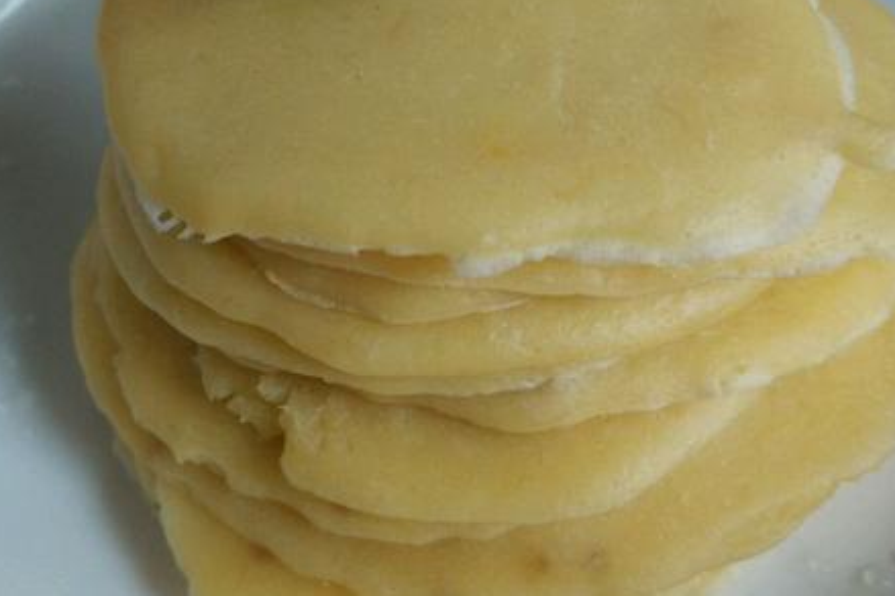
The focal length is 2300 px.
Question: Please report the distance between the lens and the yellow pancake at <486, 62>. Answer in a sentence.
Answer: The distance between the lens and the yellow pancake at <486, 62> is 12.2 inches.

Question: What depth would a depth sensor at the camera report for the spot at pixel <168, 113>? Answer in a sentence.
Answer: The depth of the spot at pixel <168, 113> is 12.5 inches.

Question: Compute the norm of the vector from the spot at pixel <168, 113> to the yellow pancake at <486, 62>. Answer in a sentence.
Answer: Measured point to point, the spot at pixel <168, 113> and the yellow pancake at <486, 62> are 1.8 inches apart.

